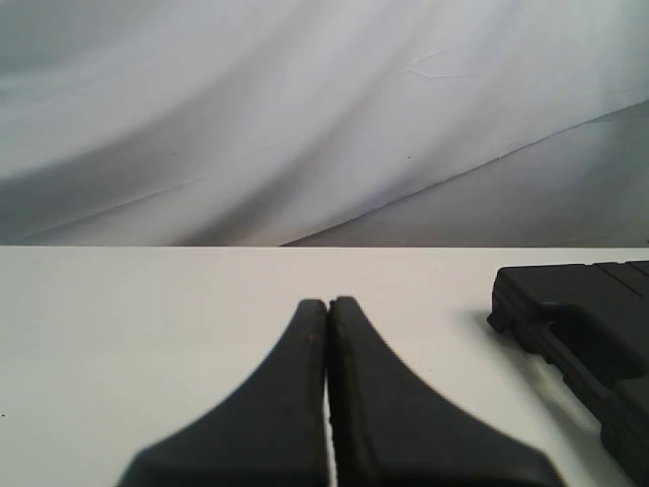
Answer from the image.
Query: Report the depth value at the spot at (579, 63). (in meters)
Result: Approx. 0.885 m.
Query: Find the difference in distance from the camera, the spot at (110, 349) versus the spot at (543, 421). (in meters)
Result: Approx. 0.087 m.
Query: Along the viewing direction, how far away is the spot at (529, 360)? (in meters)
Result: Approx. 0.478 m.
Query: distance from camera to the spot at (160, 271)? (in meters)
Result: Approx. 0.645 m.
